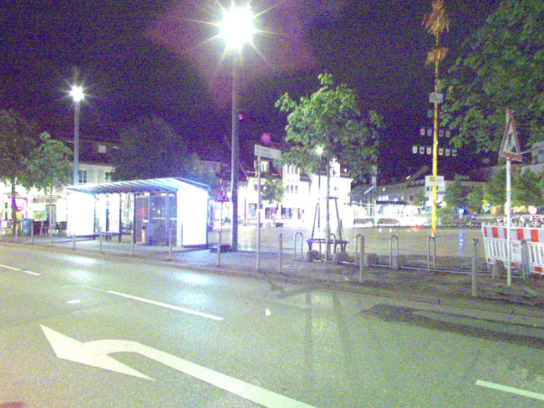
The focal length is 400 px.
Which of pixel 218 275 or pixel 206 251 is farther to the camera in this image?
pixel 206 251

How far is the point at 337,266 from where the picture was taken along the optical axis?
1043 centimetres

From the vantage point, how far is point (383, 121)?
12.0 m

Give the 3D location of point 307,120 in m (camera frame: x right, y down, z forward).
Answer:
(0.96, -2.23, 11.11)

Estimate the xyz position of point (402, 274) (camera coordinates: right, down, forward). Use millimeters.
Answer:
(2918, 1544, 9249)

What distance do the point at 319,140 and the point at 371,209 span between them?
38.1 meters

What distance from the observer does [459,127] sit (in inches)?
378

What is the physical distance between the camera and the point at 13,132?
2525 cm

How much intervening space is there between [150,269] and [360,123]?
6844 millimetres

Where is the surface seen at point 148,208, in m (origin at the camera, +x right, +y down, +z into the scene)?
(-5.58, 0.19, 17.60)

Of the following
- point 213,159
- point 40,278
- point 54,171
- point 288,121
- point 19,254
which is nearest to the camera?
point 40,278

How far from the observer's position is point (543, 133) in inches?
377

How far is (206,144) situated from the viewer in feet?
177

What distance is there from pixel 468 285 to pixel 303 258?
4.92 metres

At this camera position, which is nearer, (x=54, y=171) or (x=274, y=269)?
(x=274, y=269)

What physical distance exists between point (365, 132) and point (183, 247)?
7245 mm

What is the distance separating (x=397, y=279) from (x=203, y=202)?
8357 mm

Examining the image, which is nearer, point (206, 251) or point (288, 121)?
point (288, 121)

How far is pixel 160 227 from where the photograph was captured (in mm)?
17923

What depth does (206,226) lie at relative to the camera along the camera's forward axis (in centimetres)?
1508

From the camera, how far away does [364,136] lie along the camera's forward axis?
1158cm

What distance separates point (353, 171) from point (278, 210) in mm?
52772

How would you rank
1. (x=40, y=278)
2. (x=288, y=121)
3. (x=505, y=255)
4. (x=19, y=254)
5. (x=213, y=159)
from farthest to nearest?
(x=213, y=159), (x=19, y=254), (x=288, y=121), (x=505, y=255), (x=40, y=278)
